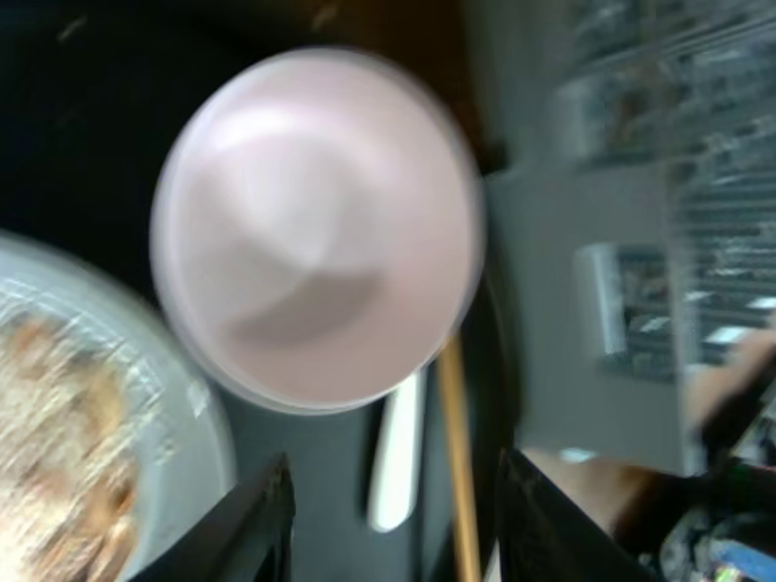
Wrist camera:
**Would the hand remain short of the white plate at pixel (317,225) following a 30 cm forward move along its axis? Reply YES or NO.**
NO

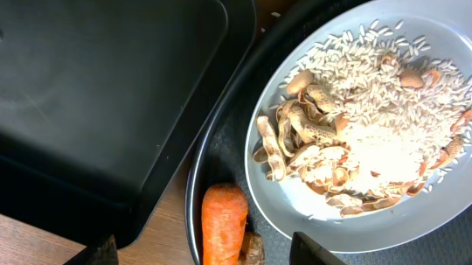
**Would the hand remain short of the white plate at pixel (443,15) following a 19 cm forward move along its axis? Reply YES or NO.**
NO

